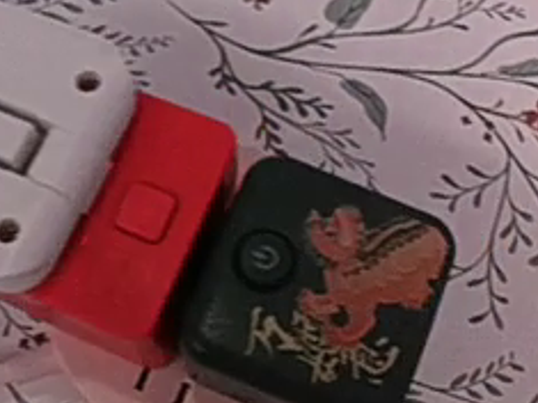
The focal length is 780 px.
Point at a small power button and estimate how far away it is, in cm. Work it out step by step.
Location: (266, 255)
Opposite edges: (265, 230), (265, 289)
Span in the image = 289 - 230 = 59 px
Physical span ≈ 1.4 cm
Distance = focal length * physical span / span in the image = 780 * 1.4 / 59 = 18.5 cm
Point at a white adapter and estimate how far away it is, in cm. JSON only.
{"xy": [1, 122], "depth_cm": 17.8}
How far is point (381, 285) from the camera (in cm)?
18.0
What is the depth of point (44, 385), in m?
0.260
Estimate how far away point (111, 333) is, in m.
0.180
